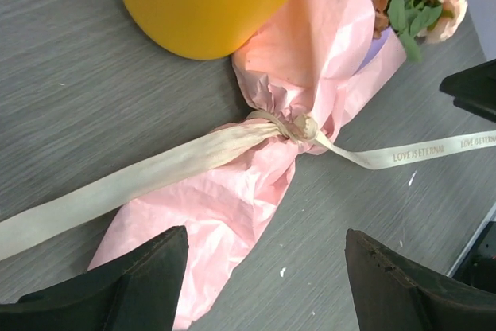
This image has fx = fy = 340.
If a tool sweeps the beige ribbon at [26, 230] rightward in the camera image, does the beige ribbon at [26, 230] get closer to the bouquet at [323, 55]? yes
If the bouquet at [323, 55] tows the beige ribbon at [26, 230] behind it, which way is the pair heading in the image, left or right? right
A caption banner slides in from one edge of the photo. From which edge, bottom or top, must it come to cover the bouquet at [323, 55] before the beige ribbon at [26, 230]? top
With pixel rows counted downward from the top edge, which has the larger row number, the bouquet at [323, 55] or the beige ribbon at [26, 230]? the beige ribbon
